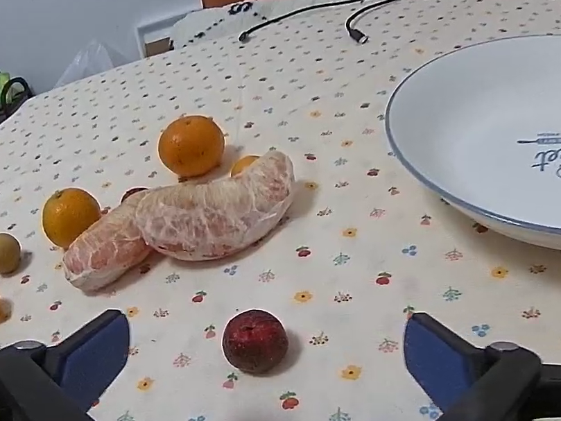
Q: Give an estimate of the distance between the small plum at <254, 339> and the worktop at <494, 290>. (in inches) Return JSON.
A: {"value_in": 4.1}
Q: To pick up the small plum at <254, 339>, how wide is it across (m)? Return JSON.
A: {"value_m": 0.027}
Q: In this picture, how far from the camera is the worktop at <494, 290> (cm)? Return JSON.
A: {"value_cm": 20.5}
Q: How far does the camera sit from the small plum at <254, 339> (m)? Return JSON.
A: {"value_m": 0.199}
